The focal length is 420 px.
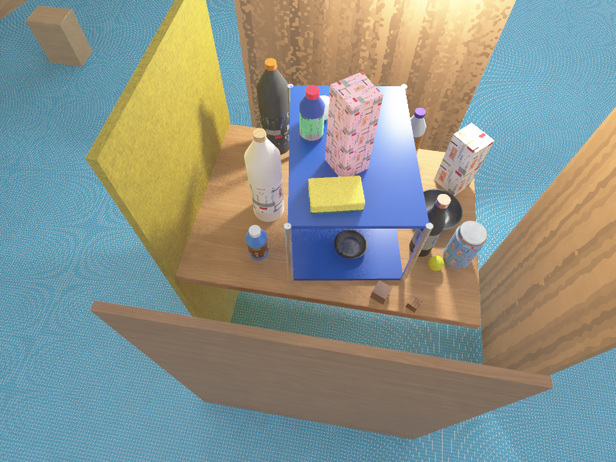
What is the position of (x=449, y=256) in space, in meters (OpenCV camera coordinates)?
(0.373, 0.068, 1.109)

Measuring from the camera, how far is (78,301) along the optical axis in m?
1.879

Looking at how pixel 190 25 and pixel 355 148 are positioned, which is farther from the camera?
pixel 190 25

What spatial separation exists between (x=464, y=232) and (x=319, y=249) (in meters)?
0.372

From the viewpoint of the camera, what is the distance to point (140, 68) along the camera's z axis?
2.653 feet

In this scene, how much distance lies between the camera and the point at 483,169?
229.0 cm

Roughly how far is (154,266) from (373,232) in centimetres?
121.5

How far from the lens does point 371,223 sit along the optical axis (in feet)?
2.873

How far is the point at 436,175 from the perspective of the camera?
1.266 m

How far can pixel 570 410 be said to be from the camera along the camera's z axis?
166.9 centimetres

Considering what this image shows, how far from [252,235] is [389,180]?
360 millimetres

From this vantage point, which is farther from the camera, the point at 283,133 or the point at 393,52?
the point at 393,52

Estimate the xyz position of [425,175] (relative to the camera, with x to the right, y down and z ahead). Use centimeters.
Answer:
(36.1, -17.2, 129.4)

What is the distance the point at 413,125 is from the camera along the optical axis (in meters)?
1.205

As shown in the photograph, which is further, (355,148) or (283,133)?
(283,133)

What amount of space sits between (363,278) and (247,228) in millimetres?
353

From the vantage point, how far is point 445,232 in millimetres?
1190
